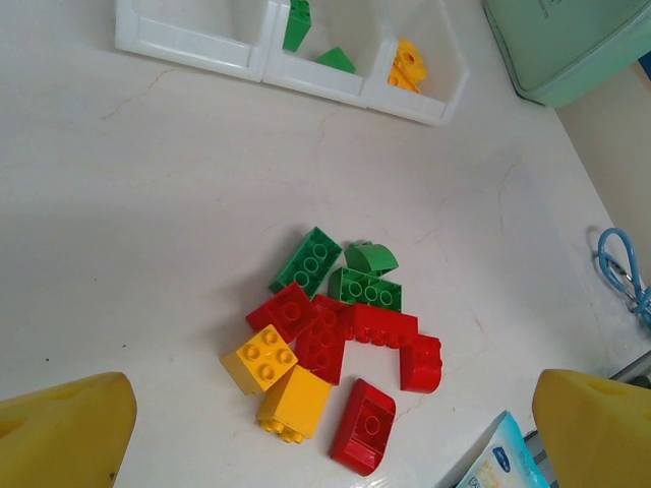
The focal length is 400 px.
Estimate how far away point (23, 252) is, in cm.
24.6
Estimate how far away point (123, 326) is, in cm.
25.8
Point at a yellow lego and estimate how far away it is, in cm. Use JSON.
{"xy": [265, 358], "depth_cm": 25.5}
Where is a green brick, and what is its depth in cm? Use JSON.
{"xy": [308, 266], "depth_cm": 32.6}
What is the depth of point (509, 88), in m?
0.669
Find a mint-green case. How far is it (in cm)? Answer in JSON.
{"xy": [561, 46], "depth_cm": 61.5}
